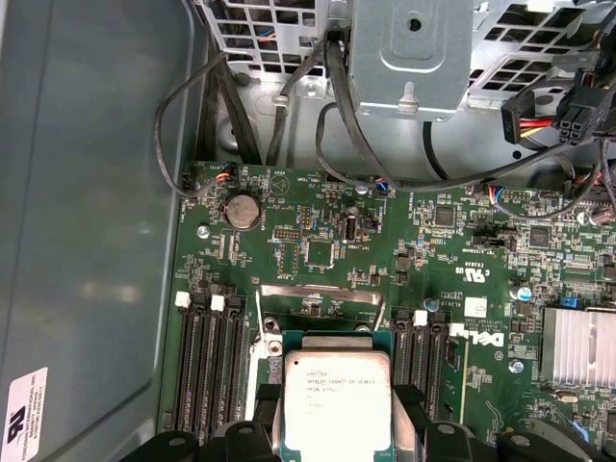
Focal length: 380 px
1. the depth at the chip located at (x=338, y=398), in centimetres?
Close to 13.8 cm.
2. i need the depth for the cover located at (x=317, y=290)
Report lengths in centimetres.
It's roughly 23.1 cm from the lens.
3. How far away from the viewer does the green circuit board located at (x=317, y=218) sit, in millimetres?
I'd estimate 233 mm.
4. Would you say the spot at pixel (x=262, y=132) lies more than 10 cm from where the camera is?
yes
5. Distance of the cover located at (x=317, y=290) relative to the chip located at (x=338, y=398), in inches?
Close to 3.8 in.
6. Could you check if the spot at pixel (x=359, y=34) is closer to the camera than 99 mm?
no
